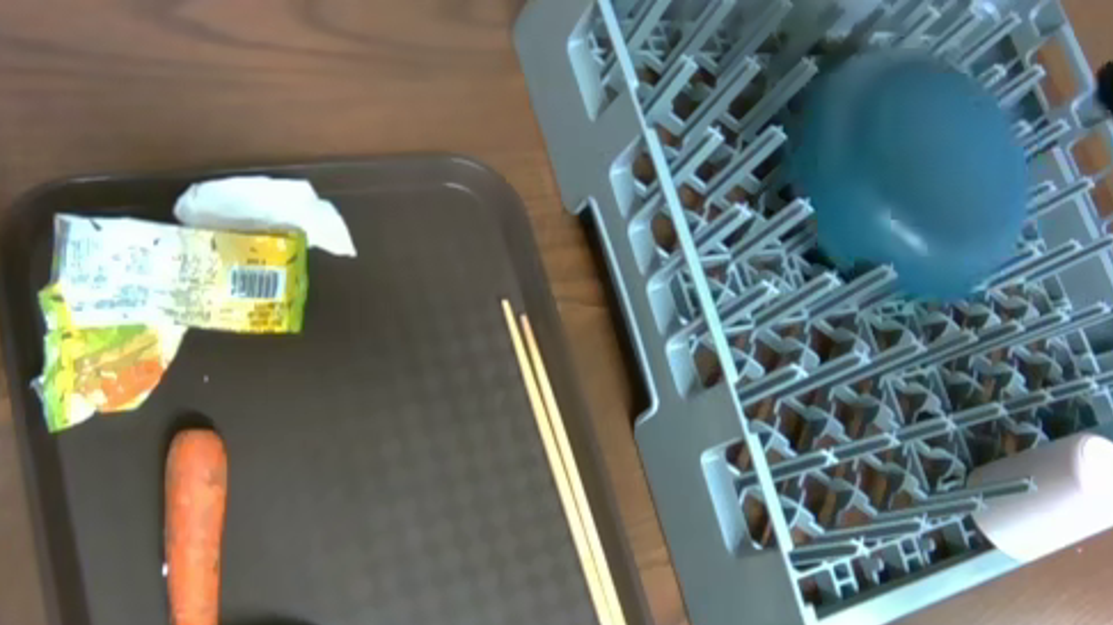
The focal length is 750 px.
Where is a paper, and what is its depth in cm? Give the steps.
Location: (262, 211)
Edge pixels: (187, 191), (344, 222)
Apparent size = sqrt((344 - 187)^2 + (222 - 191)^2) = 160 px
Real size ≈ 8.6 cm
Distance = focal length * real size / apparent size = 750 * 8.6 / 160 = 40.3 cm
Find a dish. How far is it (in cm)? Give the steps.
Location: (903, 165)
Edge pixels: (798, 112), (1022, 232)
Apparent size = sqrt((1022 - 798)^2 + (232 - 112)^2) = 254 px
Real size ≈ 18.4 cm
Distance = focal length * real size / apparent size = 750 * 18.4 / 254 = 54.3 cm
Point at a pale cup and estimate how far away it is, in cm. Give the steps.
Location: (1075, 484)
Edge pixels: (1047, 446), (1084, 540)
Apparent size = sqrt((1084 - 1047)^2 + (540 - 446)^2) = 101 px
Real size ≈ 7.0 cm
Distance = focal length * real size / apparent size = 750 * 7.0 / 101 = 52.0 cm
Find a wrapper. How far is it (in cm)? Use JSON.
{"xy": [161, 310], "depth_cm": 37.8}
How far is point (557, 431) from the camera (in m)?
0.468
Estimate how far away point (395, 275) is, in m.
0.459
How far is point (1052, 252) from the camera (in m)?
0.638
